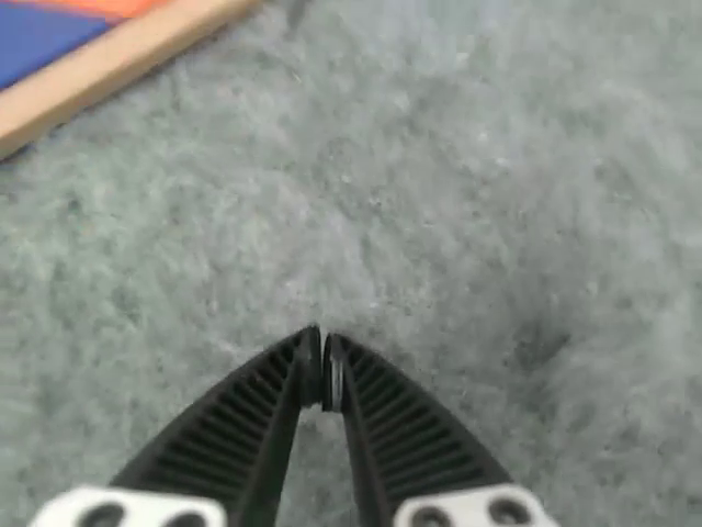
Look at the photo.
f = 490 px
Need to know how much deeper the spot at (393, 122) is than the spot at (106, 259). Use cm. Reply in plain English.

Around 2.6 cm deeper.

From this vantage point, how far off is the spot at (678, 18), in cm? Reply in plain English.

Close to 19.5 cm.

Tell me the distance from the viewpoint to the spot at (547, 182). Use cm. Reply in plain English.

It's about 16.6 cm away.

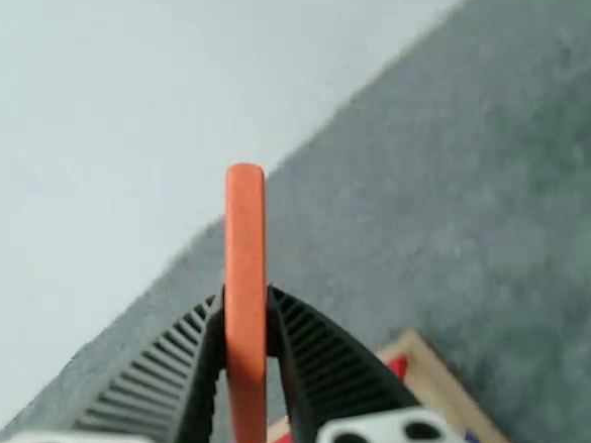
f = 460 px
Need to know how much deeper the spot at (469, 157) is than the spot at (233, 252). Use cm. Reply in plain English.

Around 24.3 cm deeper.

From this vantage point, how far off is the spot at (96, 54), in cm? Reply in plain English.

Close to 41.3 cm.

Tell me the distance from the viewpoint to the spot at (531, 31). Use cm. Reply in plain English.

It's about 39.8 cm away.

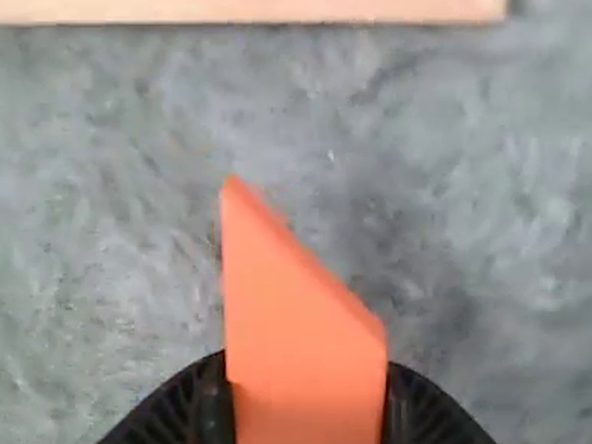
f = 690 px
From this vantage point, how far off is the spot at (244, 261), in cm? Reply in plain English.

Close to 11.1 cm.

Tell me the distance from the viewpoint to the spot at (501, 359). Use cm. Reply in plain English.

It's about 15.1 cm away.

